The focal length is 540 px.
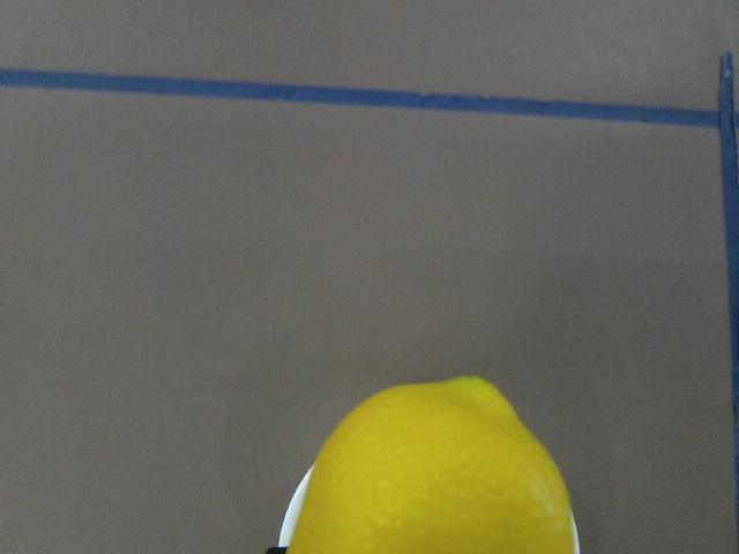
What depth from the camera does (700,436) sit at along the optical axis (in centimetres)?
27.0

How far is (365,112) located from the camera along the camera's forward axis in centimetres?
28.4

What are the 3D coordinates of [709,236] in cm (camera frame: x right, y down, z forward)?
(17.9, -2.3, 28.3)

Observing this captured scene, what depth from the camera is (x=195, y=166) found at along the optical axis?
27.7cm

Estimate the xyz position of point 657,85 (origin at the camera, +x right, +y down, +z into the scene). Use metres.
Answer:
(0.157, -0.106, 0.292)

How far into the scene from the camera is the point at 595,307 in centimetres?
27.6

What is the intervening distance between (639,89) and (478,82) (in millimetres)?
88

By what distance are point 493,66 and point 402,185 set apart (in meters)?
0.083

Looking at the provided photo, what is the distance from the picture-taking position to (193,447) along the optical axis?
0.259m

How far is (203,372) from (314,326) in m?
0.059

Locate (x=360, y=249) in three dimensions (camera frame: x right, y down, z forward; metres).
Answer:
(-0.005, -0.016, 0.275)

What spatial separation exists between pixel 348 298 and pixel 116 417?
126mm

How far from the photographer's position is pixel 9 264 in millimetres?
267

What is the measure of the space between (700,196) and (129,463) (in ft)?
1.054

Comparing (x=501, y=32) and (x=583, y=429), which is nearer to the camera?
(x=583, y=429)

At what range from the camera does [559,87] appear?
29.0 centimetres

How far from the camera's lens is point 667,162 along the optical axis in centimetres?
28.8

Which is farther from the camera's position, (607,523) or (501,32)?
(501,32)

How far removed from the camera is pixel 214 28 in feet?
0.939

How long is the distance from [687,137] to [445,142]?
0.132 m
